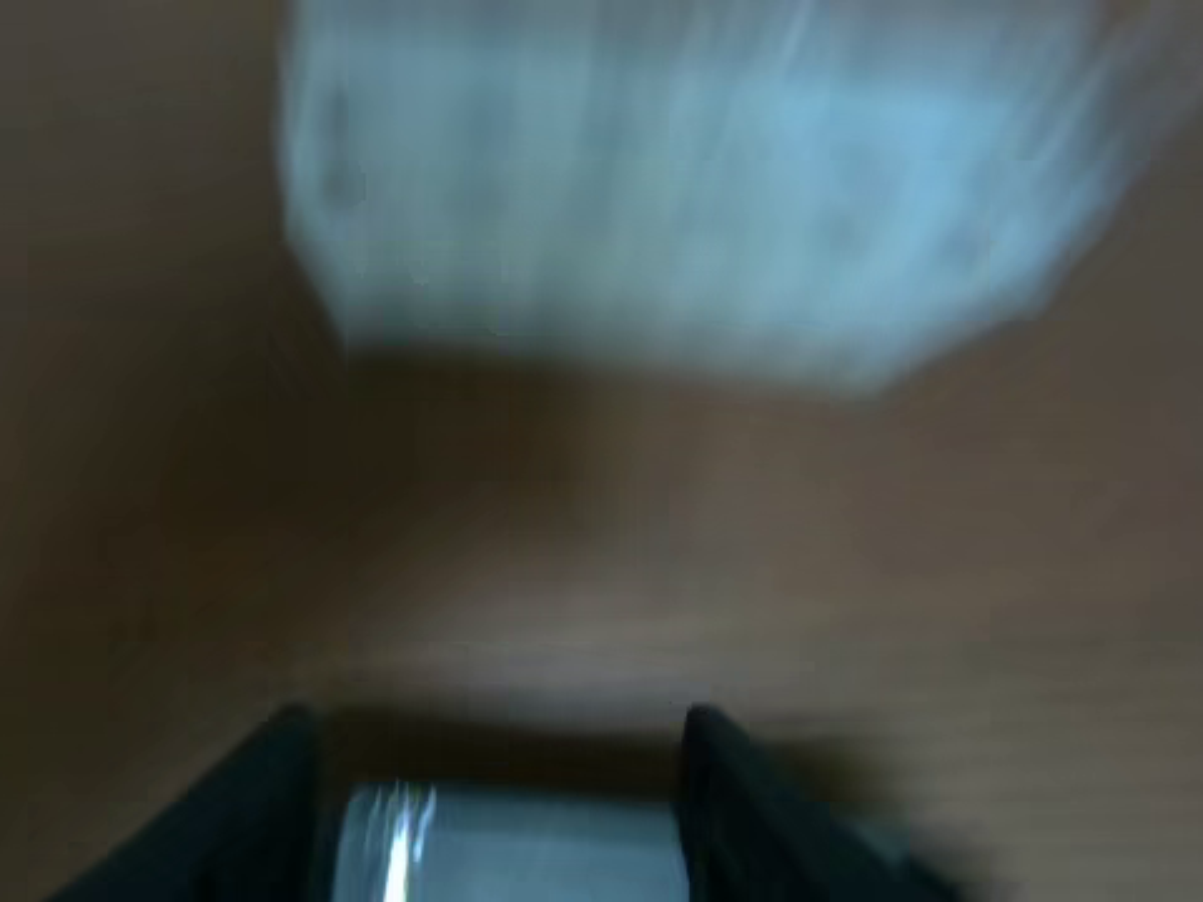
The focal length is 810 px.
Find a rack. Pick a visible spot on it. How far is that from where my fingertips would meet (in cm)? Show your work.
Where the fingertips would meet: pixel (494, 752), depth ≈ 9.7 cm
Rack: pixel (713, 186), depth ≈ 21.6 cm
Forward = object depth − fingertip depth = 21.6 − 9.7 = 11.9 cm
Right of the fingertips ≈ 5.8 cm
Down from the fingertips ≈ -10.7 cm
Straight-line distance = √(forward² + right² + down²) = √(11.9² + 5.8² + (-10.7)²) = 17.0 cm
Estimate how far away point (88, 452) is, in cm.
24.8
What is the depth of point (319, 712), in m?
0.240
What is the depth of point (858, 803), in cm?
23.8
